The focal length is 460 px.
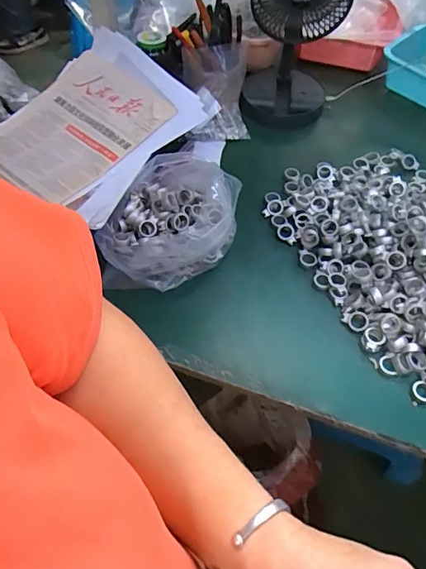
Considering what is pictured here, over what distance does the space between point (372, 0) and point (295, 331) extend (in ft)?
2.558

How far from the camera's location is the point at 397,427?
0.578 meters

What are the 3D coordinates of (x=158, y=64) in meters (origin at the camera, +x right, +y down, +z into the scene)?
(-0.101, -0.402, 0.824)

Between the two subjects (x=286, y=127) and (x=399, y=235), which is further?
(x=286, y=127)

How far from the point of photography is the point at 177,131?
28.40 inches

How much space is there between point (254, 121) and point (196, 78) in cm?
13.9

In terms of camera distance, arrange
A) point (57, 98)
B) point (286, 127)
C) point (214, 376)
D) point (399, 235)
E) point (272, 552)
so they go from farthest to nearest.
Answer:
point (286, 127)
point (57, 98)
point (399, 235)
point (214, 376)
point (272, 552)

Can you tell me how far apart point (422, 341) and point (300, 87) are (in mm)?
559

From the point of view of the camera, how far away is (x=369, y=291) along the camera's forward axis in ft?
2.115

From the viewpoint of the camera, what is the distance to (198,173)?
714 mm

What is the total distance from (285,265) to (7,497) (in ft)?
1.966

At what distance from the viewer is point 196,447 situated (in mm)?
272

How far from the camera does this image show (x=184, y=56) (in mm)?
841

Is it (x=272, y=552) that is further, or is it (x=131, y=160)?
(x=131, y=160)

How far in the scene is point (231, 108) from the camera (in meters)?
0.872

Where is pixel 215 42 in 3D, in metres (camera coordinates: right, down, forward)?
(0.003, -0.411, 0.771)

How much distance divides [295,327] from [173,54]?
0.566 metres

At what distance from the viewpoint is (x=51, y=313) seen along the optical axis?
0.240 m

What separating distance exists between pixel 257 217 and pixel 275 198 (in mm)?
47

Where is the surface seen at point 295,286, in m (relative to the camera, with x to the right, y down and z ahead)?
(0.121, 0.002, 0.691)

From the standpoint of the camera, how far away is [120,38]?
2.640ft

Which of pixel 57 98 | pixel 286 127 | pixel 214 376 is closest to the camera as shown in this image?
pixel 214 376

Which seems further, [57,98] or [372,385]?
[57,98]
